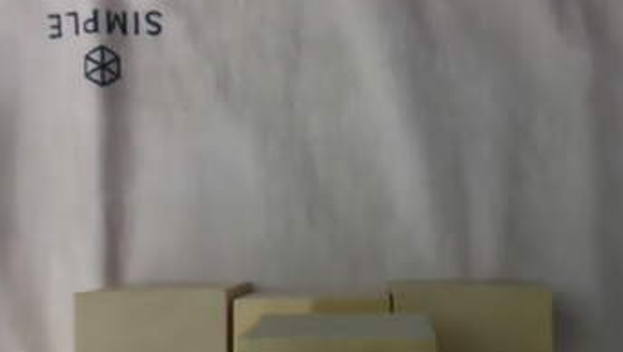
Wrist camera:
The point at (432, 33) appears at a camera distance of 37.8 centimeters.
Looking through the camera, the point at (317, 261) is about 37.4 centimeters away.
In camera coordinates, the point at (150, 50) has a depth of 38.5 centimeters.
